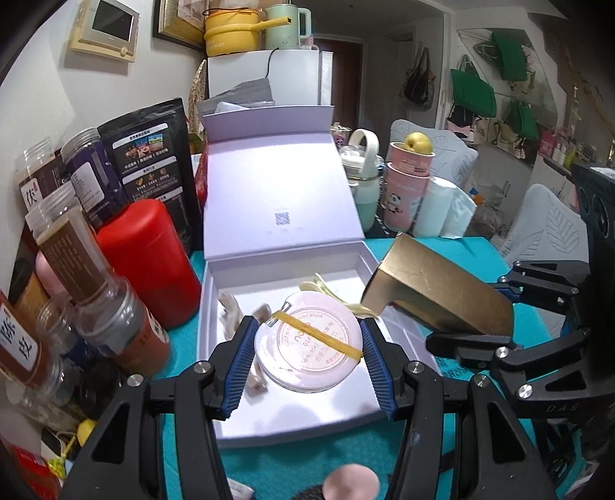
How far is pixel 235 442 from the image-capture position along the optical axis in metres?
0.157

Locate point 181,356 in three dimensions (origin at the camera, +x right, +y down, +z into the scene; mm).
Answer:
(-155, 119, 246)

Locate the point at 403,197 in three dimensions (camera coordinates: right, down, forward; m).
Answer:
(0.184, -0.121, 0.412)

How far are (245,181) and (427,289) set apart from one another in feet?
0.994

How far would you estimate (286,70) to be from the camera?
2.329 feet

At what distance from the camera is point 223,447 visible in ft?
0.553

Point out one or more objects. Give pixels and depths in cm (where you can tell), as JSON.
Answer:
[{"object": "yellow rubber band", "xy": [319, 334]}, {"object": "black pouch", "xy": [148, 154], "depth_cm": 25.2}, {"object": "box lid", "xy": [281, 192], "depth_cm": 33.5}, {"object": "lavender box", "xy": [215, 308], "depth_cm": 29.0}, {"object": "tilted gold block", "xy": [438, 289], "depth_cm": 11.5}, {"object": "yellow fruit", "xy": [417, 142], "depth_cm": 34.4}]

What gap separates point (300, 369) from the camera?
9.9 cm

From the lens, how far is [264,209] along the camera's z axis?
324mm

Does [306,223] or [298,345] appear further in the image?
[306,223]

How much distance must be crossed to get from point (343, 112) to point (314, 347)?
12.845ft

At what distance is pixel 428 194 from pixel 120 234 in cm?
48.7

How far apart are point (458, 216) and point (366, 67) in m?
3.549

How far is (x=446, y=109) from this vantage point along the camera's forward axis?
1.324 meters

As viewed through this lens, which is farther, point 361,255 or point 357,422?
point 361,255

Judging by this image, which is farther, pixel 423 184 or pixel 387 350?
pixel 423 184

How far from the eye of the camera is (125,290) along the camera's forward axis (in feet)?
0.596

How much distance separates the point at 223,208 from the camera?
31.7 centimetres
